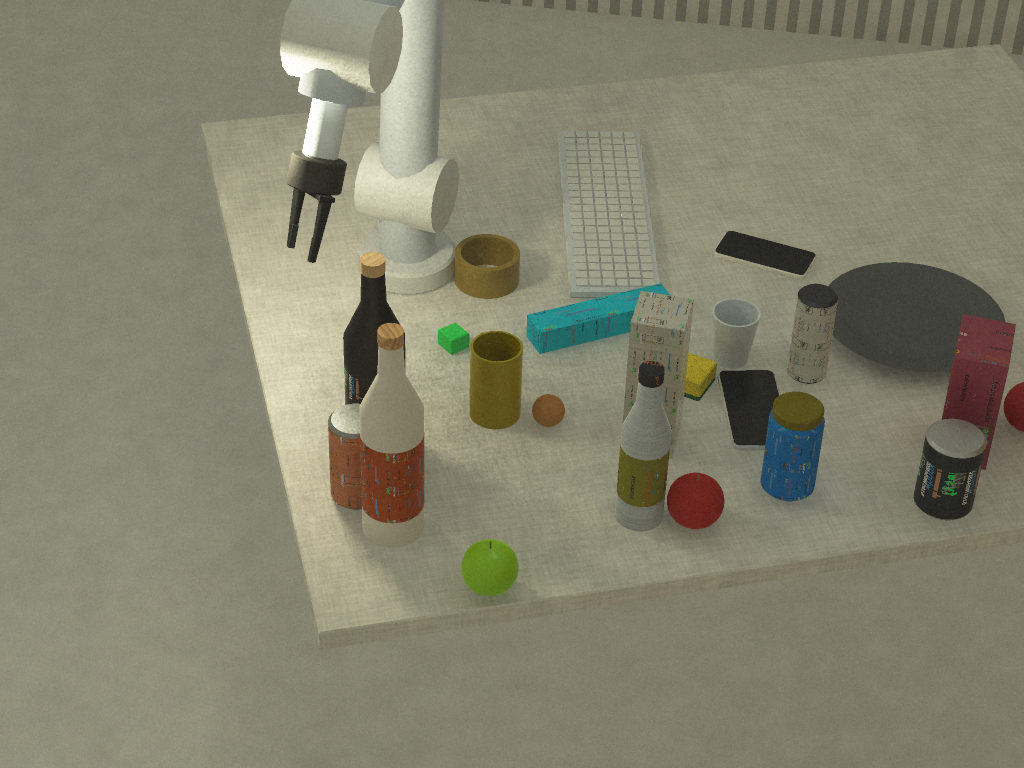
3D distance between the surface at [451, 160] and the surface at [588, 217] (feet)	0.9
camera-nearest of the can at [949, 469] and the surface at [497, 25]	can at [949, 469]
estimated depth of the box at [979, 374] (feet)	8.2
